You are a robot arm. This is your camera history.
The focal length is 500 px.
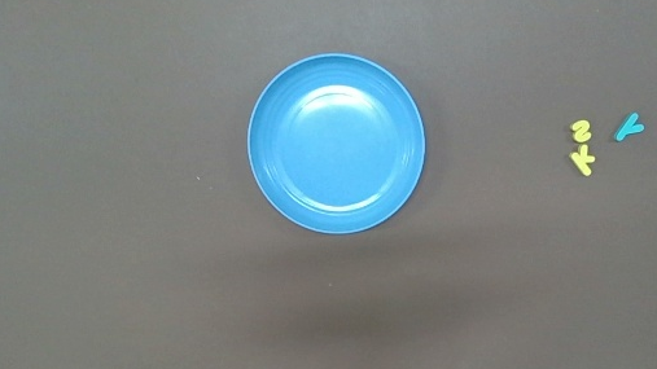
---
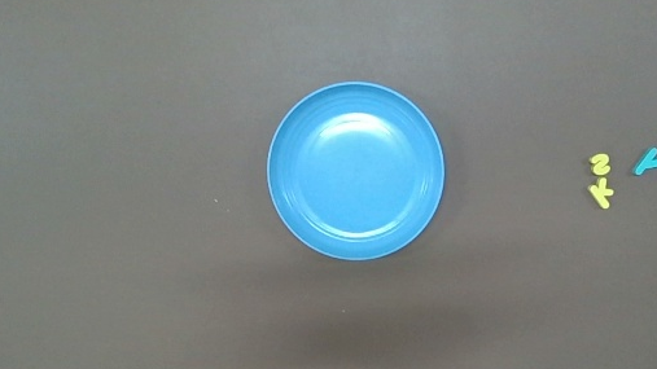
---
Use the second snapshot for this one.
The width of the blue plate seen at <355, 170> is 20.0 cm.
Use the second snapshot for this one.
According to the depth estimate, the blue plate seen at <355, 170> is 57.9 cm from the camera.
